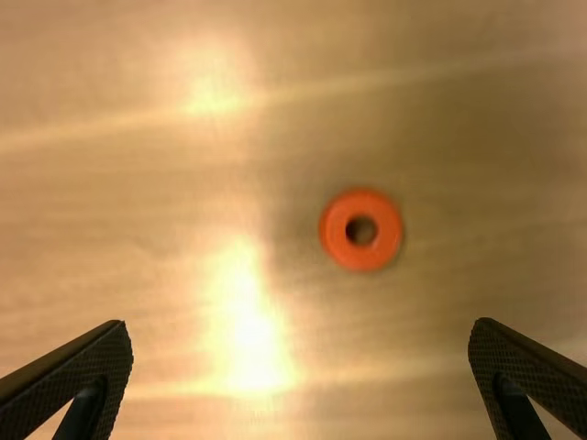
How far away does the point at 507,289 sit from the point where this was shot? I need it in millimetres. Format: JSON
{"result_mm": 198}
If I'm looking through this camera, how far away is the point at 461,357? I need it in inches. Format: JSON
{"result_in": 7.9}
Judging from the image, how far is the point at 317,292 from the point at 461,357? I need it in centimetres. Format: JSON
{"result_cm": 8.9}
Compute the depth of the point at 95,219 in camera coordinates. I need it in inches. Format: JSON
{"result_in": 8.4}
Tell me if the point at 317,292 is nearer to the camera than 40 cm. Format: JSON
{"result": true}
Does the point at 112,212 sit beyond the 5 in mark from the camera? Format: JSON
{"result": true}
